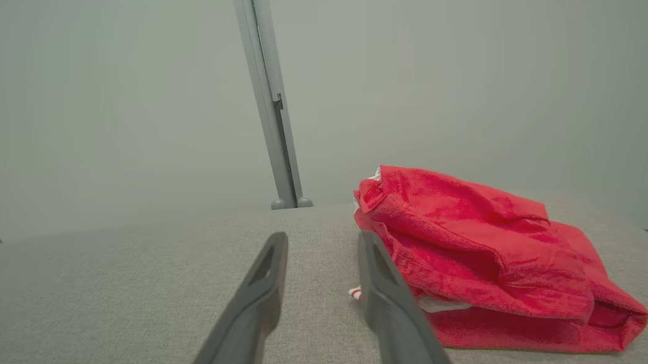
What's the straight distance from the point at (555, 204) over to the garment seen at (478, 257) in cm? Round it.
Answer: About 28cm.
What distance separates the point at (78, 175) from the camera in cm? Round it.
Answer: About 82cm.
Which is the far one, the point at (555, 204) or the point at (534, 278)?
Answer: The point at (555, 204).
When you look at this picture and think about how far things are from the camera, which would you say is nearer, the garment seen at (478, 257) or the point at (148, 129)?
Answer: The garment seen at (478, 257).
